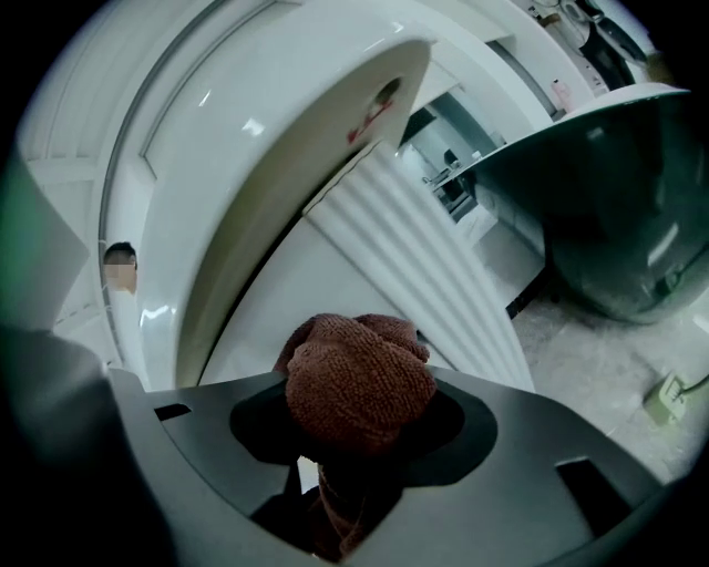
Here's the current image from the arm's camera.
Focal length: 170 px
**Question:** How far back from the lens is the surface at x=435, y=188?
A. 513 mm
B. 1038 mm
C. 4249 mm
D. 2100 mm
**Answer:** B.

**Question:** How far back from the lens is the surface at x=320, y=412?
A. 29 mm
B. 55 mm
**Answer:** B.

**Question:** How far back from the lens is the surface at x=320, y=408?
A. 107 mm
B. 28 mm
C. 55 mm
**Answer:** C.

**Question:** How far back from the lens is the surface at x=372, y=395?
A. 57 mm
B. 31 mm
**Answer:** A.

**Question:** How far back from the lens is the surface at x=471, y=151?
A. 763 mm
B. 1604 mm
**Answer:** A.

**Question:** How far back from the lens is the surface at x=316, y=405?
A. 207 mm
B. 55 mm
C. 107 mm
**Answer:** B.

